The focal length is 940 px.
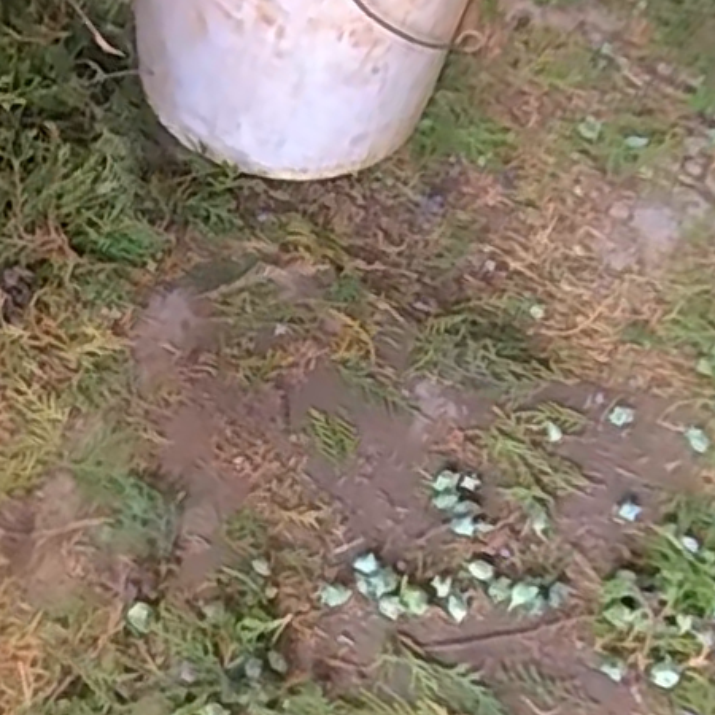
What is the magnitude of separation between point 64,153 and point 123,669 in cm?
32.4

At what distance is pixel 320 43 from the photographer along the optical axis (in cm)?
55.6

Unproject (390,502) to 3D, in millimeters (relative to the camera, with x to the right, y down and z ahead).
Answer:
(15, 78, 529)

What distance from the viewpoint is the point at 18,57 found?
1.929 feet

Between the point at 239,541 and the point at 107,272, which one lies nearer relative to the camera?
the point at 239,541

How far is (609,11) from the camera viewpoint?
2.747 feet

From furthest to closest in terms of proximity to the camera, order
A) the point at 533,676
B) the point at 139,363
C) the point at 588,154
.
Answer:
the point at 588,154 > the point at 139,363 > the point at 533,676

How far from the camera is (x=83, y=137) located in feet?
2.02

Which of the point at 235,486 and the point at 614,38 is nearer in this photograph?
the point at 235,486

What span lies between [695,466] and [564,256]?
0.561 ft

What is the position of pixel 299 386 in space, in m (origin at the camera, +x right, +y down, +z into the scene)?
(-0.036, 0.016, 0.562)

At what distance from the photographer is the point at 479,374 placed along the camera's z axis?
58.9 centimetres

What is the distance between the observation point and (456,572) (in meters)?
0.51

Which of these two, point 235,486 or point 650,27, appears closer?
point 235,486

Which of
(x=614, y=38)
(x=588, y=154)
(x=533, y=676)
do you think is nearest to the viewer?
(x=533, y=676)

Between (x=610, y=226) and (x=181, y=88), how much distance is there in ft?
1.05

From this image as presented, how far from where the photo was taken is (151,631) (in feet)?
1.53

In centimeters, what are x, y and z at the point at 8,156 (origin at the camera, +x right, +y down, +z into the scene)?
(-22.2, -12.8, 56.2)

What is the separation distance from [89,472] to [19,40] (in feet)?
1.00

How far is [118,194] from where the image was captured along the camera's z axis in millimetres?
600

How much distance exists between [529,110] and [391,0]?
250 mm

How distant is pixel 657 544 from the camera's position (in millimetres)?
537

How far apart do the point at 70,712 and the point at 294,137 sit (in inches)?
14.93
